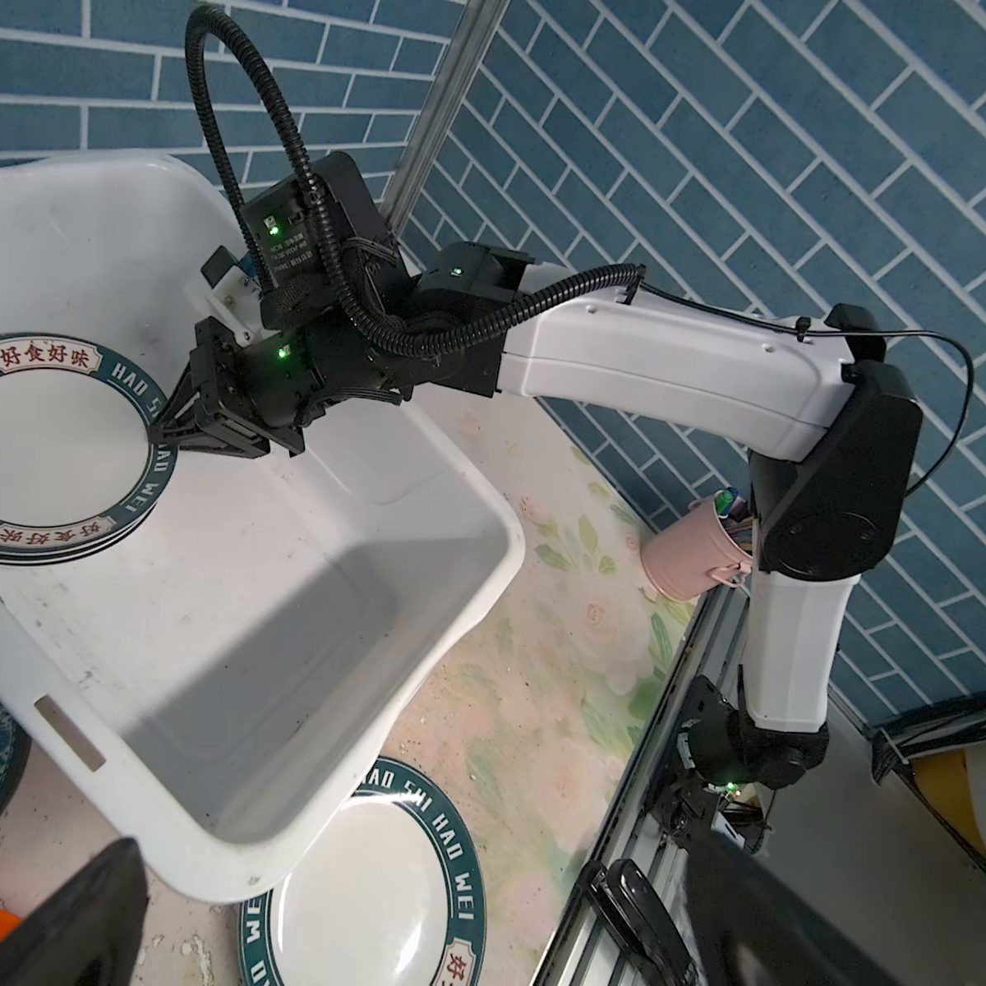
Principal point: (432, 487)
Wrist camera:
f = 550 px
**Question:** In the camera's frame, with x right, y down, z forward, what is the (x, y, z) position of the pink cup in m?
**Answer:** (0.348, 0.025, 0.682)

